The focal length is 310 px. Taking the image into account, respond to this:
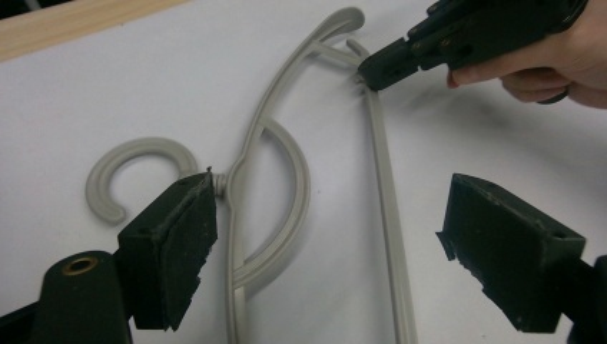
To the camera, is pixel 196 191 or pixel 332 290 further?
pixel 332 290

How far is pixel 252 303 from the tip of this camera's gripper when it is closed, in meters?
0.092

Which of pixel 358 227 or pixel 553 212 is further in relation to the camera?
pixel 553 212

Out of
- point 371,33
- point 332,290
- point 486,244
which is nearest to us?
point 486,244

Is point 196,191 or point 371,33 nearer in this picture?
point 196,191

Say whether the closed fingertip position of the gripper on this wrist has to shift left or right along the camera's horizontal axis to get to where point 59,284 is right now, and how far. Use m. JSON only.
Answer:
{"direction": "left", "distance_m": 0.055}

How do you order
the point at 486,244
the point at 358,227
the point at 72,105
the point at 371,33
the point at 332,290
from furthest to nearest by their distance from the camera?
the point at 371,33 > the point at 72,105 > the point at 358,227 > the point at 332,290 > the point at 486,244

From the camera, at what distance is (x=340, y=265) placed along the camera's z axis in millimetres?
188

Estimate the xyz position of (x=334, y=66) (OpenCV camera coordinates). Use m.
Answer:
(0.029, -0.101, 0.296)

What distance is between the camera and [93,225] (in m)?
0.182

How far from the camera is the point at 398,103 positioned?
278mm

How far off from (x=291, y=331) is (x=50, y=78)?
263mm

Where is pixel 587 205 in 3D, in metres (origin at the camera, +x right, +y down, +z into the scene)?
(0.221, 0.026, 0.240)

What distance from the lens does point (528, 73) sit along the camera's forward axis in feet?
0.721

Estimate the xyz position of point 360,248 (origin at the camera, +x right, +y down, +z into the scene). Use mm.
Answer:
(35, 48, 195)

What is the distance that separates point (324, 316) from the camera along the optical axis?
17.0 centimetres

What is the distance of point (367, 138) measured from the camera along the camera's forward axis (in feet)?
0.820

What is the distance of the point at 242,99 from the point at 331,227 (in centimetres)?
12.9

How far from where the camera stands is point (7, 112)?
8.69 inches

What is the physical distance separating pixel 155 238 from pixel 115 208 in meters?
0.148

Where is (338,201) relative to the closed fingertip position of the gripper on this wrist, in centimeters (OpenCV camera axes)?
(1.4, 1.2, 9.9)

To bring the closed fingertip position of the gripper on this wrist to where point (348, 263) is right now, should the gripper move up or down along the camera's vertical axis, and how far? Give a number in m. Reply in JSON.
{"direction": "down", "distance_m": 0.048}

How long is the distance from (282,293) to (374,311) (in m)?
0.053

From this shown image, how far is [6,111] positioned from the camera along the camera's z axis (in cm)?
22.1

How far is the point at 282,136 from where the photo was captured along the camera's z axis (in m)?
0.229

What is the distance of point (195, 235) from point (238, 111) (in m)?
0.180

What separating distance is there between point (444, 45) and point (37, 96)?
29.5 centimetres
